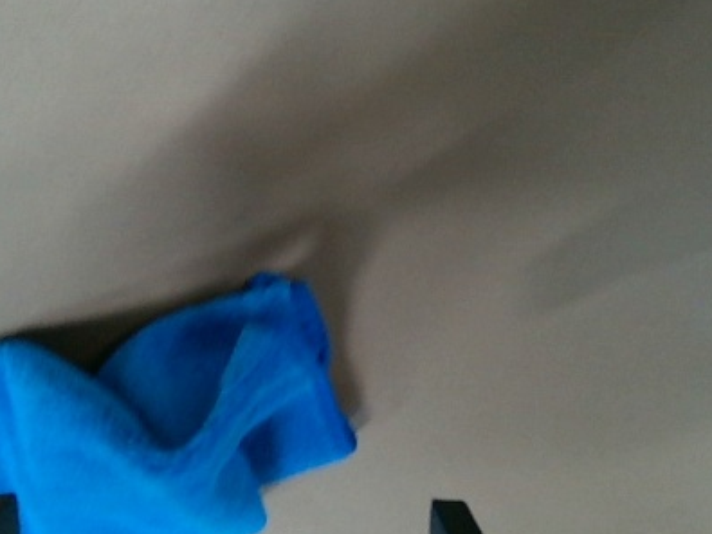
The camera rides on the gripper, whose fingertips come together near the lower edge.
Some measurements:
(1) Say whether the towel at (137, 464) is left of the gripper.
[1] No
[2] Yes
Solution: [2]
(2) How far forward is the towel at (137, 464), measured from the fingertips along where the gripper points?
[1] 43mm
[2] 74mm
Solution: [2]
